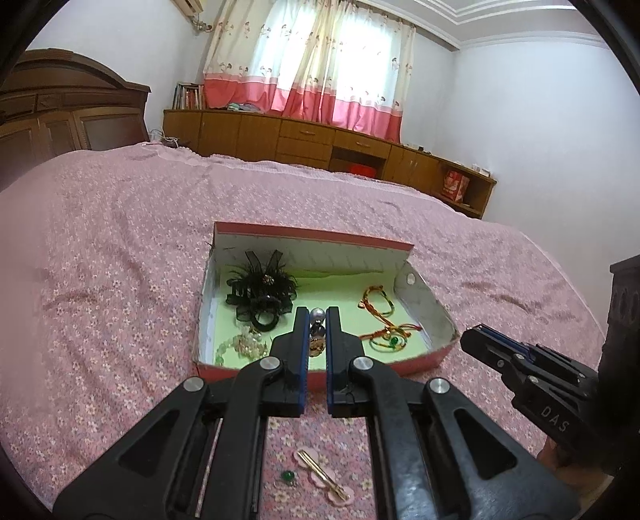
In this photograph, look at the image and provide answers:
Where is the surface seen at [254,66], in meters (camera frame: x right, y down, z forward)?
(-0.616, -1.873, 1.848)

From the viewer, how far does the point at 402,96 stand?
2.249 meters

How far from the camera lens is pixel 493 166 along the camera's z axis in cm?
176.9

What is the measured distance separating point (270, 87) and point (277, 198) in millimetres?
2116

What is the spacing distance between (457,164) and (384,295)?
7.000 ft

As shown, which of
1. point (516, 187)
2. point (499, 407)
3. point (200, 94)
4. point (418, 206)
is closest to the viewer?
point (499, 407)

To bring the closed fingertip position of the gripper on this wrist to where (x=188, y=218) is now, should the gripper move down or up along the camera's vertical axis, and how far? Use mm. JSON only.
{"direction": "up", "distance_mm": 105}

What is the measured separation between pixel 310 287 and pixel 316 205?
0.314 meters

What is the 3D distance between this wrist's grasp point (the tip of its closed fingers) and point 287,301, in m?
0.155

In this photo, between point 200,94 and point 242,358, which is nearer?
point 242,358

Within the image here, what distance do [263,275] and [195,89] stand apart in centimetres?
250.6

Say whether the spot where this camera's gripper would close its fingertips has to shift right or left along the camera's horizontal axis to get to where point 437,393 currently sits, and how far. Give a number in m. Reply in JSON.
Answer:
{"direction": "right", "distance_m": 0.037}

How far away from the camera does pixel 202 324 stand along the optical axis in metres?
0.203

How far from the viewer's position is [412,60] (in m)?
2.005

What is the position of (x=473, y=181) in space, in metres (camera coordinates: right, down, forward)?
(1.523, -0.712, 1.952)

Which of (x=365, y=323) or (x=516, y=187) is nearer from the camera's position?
(x=365, y=323)

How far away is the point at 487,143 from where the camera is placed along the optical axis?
180.9cm

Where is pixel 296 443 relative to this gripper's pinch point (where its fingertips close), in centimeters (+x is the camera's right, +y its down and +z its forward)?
(-1.6, 11.9, 2.8)

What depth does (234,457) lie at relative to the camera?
0.039 metres

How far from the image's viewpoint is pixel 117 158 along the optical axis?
1.895ft

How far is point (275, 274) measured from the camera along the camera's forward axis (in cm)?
28.2

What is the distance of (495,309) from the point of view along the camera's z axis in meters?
0.368

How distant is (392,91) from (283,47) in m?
1.274

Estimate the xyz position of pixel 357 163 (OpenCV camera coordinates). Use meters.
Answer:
(0.429, -0.957, 2.404)

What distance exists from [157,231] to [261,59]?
7.935 ft

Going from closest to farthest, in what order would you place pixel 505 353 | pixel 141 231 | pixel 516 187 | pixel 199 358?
pixel 505 353 < pixel 199 358 < pixel 141 231 < pixel 516 187

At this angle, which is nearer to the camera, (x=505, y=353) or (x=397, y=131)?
(x=505, y=353)
